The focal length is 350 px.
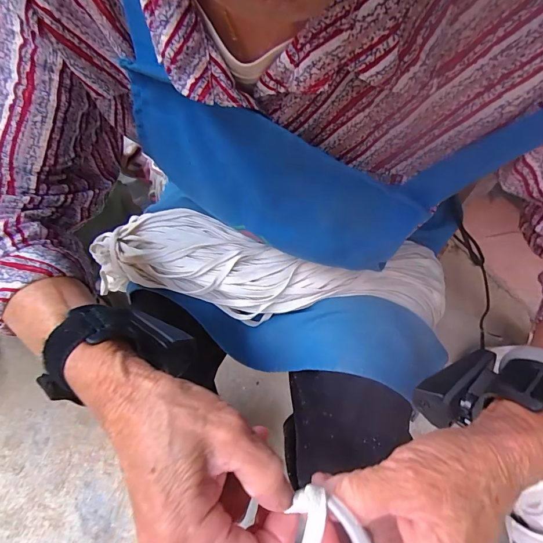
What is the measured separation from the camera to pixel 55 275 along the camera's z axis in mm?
242

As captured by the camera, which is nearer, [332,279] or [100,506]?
[332,279]

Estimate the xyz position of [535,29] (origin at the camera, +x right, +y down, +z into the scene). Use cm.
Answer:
(12.4, -11.3, 16.5)

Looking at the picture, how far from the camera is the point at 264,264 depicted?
16.01 inches

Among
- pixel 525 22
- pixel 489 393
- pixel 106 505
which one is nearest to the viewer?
pixel 525 22

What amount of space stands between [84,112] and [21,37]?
0.055 metres

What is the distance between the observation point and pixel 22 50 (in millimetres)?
221

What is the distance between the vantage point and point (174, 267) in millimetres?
390

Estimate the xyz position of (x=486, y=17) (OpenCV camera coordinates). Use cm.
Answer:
(10.4, -12.3, 17.0)

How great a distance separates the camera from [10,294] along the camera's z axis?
231 mm

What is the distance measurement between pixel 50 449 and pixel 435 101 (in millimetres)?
920

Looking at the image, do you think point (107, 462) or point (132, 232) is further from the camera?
point (107, 462)

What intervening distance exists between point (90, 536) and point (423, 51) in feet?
2.982

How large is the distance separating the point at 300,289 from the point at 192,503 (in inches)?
10.28

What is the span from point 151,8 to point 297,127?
10.4 cm

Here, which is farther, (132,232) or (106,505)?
(106,505)

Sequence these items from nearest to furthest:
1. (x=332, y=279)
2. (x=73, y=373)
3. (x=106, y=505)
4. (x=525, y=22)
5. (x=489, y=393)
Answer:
(x=525, y=22)
(x=73, y=373)
(x=489, y=393)
(x=332, y=279)
(x=106, y=505)

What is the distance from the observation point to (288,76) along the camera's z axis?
0.201 m

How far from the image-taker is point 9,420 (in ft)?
2.555

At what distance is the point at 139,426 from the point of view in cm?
17.9

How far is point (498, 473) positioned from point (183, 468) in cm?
15.4

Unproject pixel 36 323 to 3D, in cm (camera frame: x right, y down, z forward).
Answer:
(-14.7, 3.2, 22.0)

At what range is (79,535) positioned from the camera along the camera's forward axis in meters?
0.683
